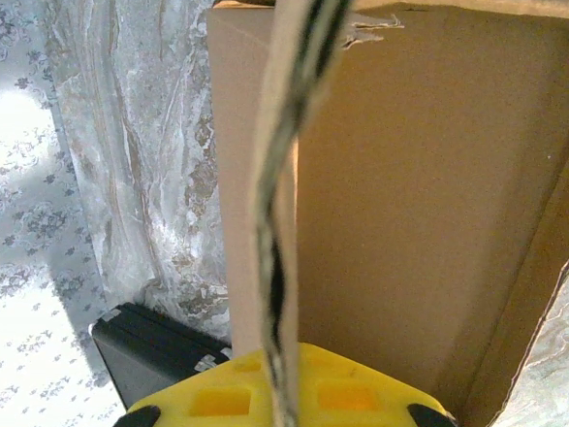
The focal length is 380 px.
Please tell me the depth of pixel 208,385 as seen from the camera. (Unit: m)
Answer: 0.072
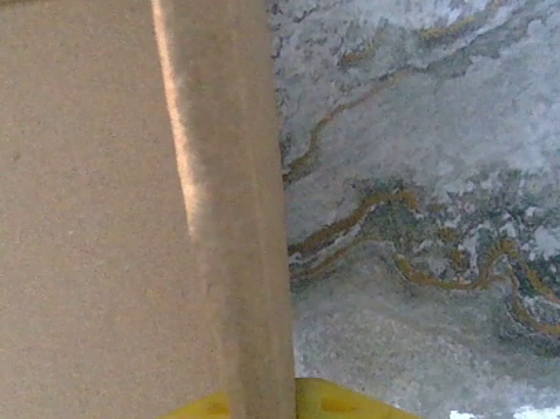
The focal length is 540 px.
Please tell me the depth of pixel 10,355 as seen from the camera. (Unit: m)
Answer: 0.116
